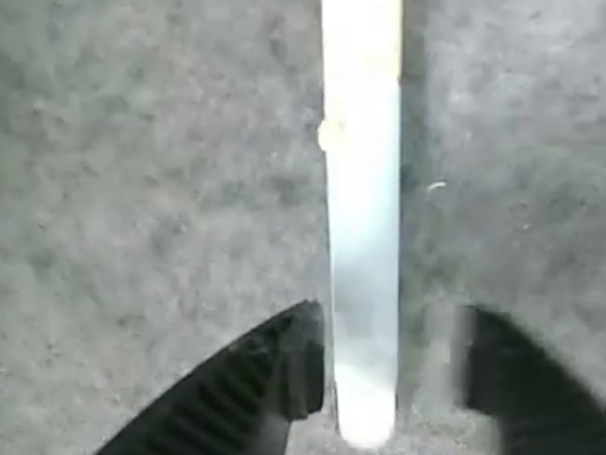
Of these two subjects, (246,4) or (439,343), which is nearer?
(246,4)

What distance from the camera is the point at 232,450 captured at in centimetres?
9.8

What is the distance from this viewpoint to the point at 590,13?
117mm

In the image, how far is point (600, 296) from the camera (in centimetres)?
13.7

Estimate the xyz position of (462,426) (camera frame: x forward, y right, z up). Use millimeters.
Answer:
(151, 33, -42)

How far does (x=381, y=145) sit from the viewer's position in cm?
12.1

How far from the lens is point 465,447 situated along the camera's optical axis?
153 millimetres

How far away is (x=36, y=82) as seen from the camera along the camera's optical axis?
133 mm

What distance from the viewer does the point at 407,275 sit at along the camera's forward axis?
140 mm

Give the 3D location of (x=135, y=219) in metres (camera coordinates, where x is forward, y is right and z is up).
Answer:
(0.141, -0.031, 0.002)

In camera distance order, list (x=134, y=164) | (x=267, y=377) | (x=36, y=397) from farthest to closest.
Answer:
(x=36, y=397)
(x=134, y=164)
(x=267, y=377)

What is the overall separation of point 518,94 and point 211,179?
5.8cm

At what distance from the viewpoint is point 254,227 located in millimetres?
139

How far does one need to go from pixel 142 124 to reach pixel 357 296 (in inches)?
1.94

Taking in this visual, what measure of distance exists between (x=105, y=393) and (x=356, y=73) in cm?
8.7

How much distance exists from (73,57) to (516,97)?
3.05 inches

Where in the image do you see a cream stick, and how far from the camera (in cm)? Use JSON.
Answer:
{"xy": [360, 145], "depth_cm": 12.1}

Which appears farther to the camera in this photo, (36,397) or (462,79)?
(36,397)
